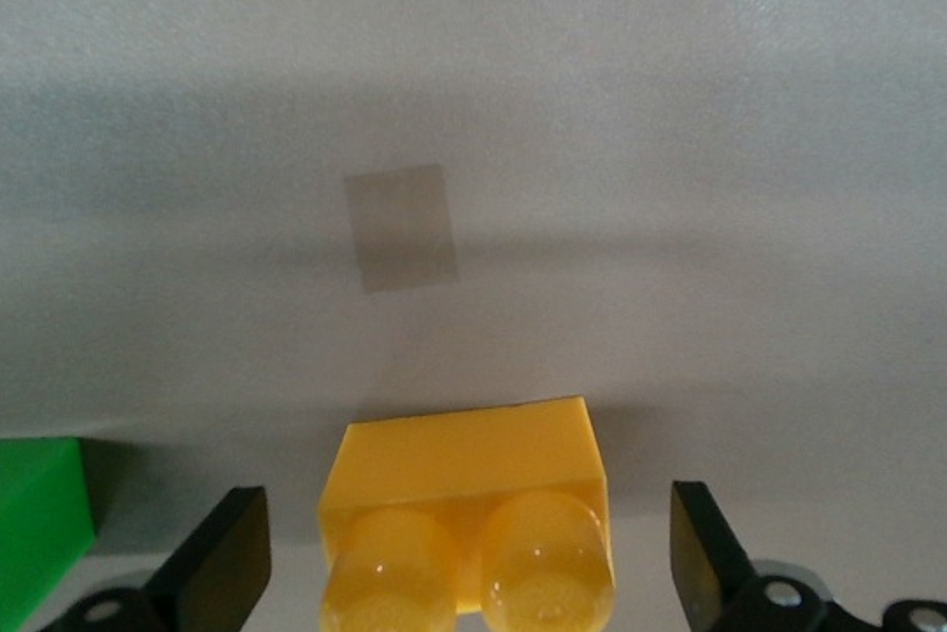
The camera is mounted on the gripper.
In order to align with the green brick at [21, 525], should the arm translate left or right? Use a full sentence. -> Relative to the gripper, the green brick at [21, 525] is on the left.
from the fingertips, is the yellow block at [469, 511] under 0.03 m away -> Yes
